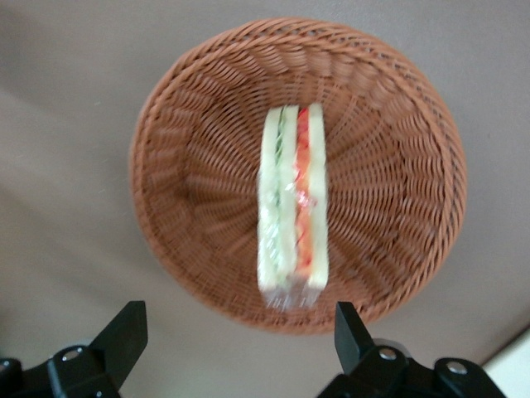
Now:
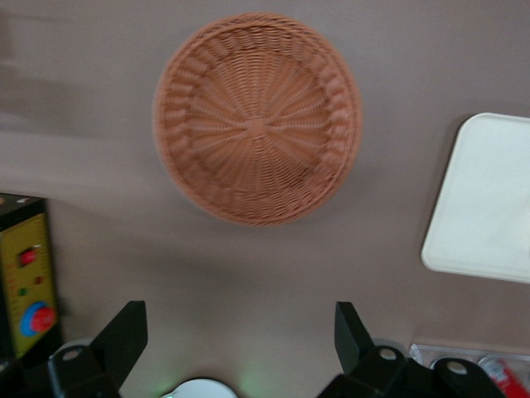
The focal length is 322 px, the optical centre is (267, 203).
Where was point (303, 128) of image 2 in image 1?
[352, 216]
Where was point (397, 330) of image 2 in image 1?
out of view
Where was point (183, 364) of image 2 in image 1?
out of view
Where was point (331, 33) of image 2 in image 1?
[456, 98]
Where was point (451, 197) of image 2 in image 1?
[510, 369]
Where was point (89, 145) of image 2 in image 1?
[40, 119]
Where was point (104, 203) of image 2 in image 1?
[46, 201]
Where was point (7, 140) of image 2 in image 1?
out of view
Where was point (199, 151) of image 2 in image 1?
[193, 190]
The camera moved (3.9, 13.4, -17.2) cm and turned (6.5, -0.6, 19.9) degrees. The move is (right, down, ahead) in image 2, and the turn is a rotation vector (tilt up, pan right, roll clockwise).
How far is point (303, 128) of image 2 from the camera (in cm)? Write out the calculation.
Match in image 1: (352, 216)
Lens distortion: small
Without the rotation = (352, 216) rotated by (-6.5, 0.6, -19.9) degrees = (362, 222)
Shift in y = 222 - 128 = 94 px
Pixels from centre = 222 - 203 = 19 px
Depth = (focal length · move down - pixels from centre · move ahead) / shift = (322 · 13.4 - 19 · (-17.2)) / 94 = (4314.8 - (-326.8)) / 94 = 4641.6 / 94 = 49.4 cm
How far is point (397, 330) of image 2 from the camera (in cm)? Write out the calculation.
Match in image 1: out of view, so can't triangulate
Depth by eye ≈ 61.2 cm
